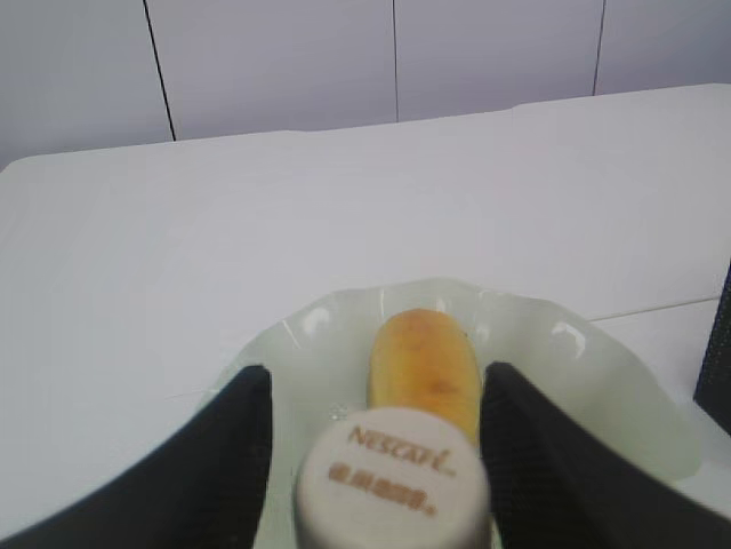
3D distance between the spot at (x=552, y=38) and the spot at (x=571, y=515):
44 inches.
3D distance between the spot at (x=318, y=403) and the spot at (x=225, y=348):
4 inches.
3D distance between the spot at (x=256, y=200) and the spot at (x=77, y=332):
11 inches.
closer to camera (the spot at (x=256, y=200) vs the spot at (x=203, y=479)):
The spot at (x=203, y=479).
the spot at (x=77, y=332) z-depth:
17 inches.
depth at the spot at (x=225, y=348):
16 inches.
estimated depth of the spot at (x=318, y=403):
12 inches.
